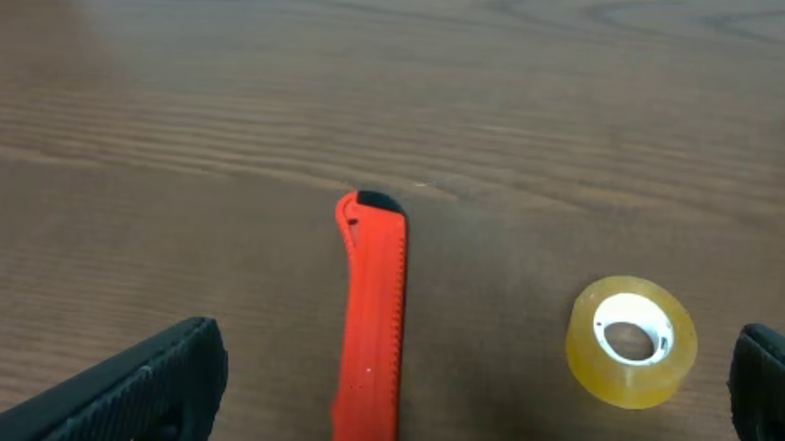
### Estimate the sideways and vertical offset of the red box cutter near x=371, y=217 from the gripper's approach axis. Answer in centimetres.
left 5.3 and down 7.9

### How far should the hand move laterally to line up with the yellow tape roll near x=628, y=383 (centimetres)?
right 6.4

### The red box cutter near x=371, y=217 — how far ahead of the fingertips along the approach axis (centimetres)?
16.9

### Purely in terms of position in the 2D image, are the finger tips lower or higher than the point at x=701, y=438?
higher

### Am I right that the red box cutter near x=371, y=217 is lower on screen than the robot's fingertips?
no

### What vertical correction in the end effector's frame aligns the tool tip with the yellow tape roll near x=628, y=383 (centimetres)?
down 10.8

